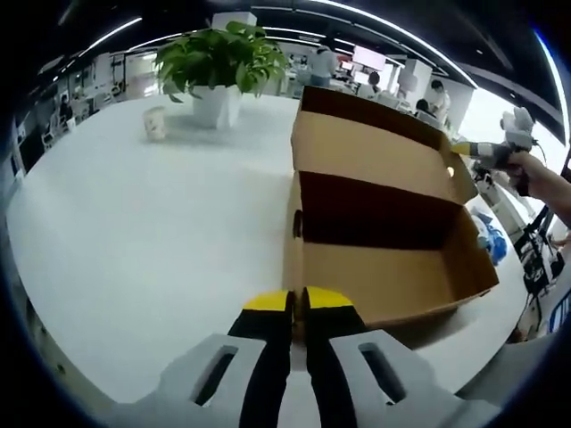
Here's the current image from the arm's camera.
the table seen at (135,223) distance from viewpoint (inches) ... 8
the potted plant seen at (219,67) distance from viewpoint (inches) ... 13
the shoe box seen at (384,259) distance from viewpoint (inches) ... 9
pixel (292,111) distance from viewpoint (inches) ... 27
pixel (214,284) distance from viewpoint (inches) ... 7
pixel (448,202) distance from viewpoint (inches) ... 8
